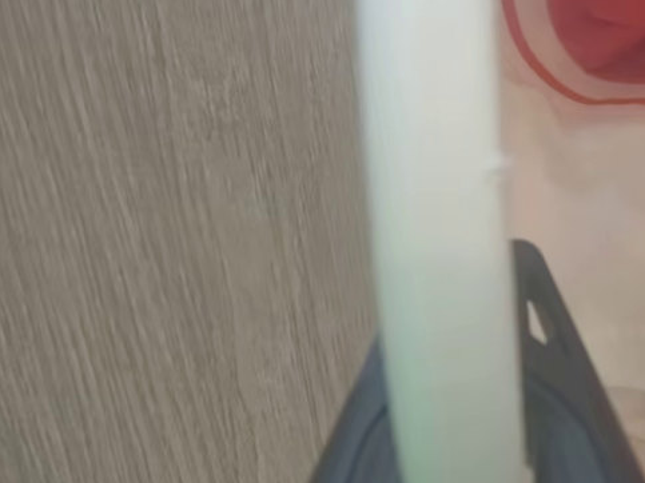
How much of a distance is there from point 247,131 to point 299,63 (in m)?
0.03

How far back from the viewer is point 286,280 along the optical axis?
0.806ft

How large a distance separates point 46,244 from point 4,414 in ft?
0.20

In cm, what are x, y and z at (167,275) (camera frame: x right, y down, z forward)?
(-5.1, 1.1, 24.5)

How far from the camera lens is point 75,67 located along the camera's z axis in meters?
0.23

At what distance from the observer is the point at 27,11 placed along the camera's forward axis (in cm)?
22.4

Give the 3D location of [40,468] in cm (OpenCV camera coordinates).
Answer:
(-9.5, 7.8, 26.4)

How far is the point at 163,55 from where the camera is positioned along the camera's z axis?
226mm

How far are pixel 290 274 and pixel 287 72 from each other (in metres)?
0.07

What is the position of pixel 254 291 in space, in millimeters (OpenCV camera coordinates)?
(-23, 17, 246)

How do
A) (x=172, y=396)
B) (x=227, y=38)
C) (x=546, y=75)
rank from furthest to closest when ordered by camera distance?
1. (x=172, y=396)
2. (x=227, y=38)
3. (x=546, y=75)

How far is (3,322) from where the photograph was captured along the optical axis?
0.820 feet

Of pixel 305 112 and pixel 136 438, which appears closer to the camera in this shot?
pixel 305 112

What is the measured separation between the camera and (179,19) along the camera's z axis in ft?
0.73

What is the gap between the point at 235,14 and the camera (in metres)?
0.22

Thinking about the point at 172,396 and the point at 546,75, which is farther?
the point at 172,396

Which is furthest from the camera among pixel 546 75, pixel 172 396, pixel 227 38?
pixel 172 396

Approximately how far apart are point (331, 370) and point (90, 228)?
0.10 m

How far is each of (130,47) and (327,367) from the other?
0.423ft

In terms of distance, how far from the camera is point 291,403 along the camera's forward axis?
0.846ft

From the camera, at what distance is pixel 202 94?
0.750 ft

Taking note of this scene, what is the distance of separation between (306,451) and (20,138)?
146 millimetres
